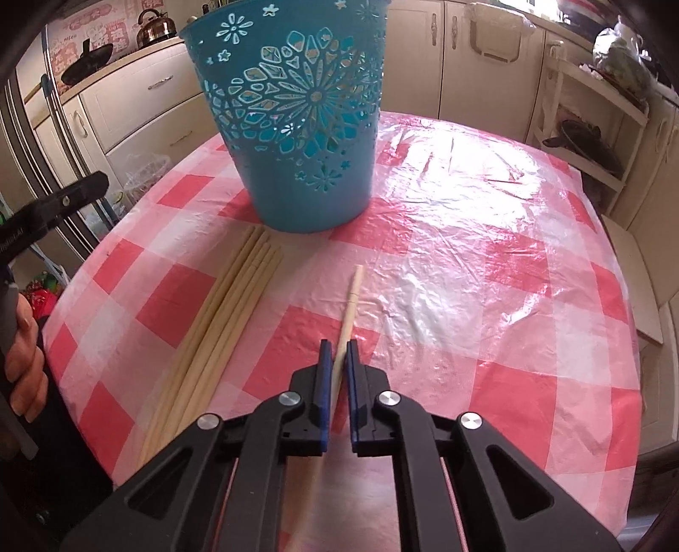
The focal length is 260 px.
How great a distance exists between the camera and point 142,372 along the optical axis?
0.12 metres

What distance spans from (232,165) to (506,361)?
0.940ft

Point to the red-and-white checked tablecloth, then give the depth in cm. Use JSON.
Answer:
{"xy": [487, 297], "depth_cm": 13.6}

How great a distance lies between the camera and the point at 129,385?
114 mm

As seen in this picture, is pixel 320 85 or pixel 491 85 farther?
pixel 491 85

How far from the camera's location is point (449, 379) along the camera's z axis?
111 mm

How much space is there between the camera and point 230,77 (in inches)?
3.27

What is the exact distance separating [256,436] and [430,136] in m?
0.32

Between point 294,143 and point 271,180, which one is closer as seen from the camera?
point 294,143

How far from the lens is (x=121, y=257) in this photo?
0.18 metres

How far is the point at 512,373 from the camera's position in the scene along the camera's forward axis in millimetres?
107

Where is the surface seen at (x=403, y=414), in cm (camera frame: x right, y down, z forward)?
(1.9, 3.9, 7.0)

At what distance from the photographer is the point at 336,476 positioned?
0.294 ft

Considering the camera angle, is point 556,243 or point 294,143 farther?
point 556,243

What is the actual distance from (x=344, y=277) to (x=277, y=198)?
0.06 metres

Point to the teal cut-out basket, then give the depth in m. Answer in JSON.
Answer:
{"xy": [293, 127], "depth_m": 0.110}

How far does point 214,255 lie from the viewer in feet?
0.56

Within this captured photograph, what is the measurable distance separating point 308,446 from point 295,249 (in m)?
0.13

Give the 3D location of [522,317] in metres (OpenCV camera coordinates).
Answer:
(0.108, 0.019, 0.125)
